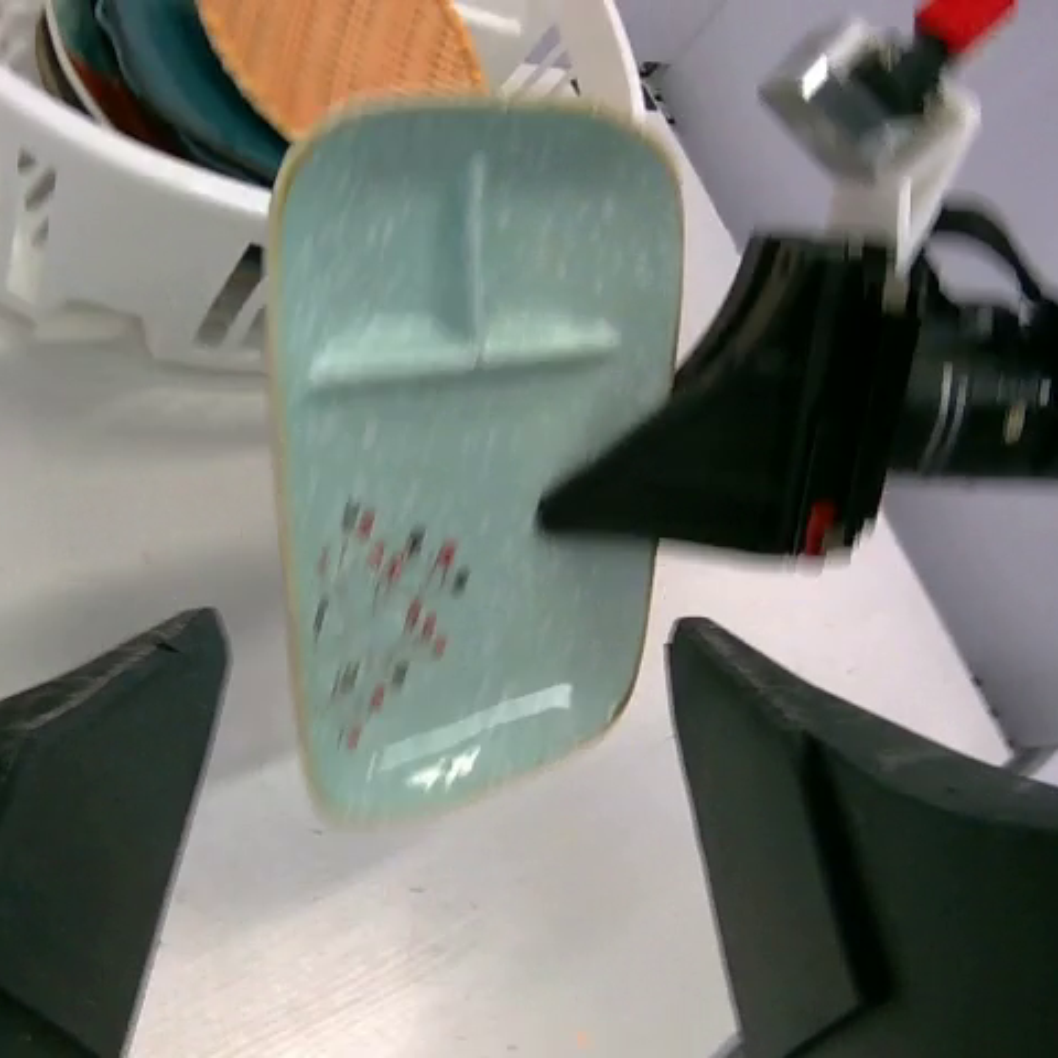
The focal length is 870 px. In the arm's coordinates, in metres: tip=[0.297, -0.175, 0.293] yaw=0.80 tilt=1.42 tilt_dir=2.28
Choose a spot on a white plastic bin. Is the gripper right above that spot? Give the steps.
White plastic bin: at (100, 236)
Spot straight below the gripper: (123, 858)
Error right in the image ≈ -0.073 m
Error up in the image ≈ 0.213 m
Image right, in the arm's axes = (cos(yaw), sin(yaw)) = (cos(0.80), sin(0.80)) = (0.697, 0.717)
Image up, in the arm's axes = (-sin(yaw), cos(yaw)) = (-0.717, 0.697)
Move = error right · image right + error up · image up = -0.073 · (0.697, 0.717) + 0.213 · (-0.717, 0.697) = (-0.204, 0.096) m
Goal = tip + move = (0.297, -0.175) + (-0.204, 0.096) = (0.093, -0.079) m
Distance to move = √((-0.204)² + 0.096²) = 0.225 m
Lined up (within 0.02 m)? 0.225 ≥ 0.02, so no
